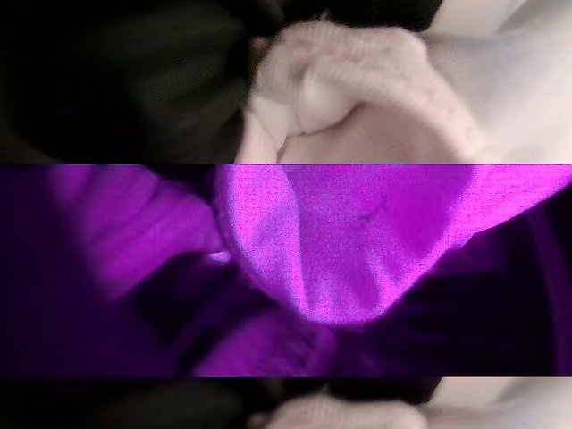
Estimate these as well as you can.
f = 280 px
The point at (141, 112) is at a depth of 6 cm.
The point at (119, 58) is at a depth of 6 cm.
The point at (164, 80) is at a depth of 6 cm.
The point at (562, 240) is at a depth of 10 cm.
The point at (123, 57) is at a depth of 6 cm.
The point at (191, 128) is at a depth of 7 cm.
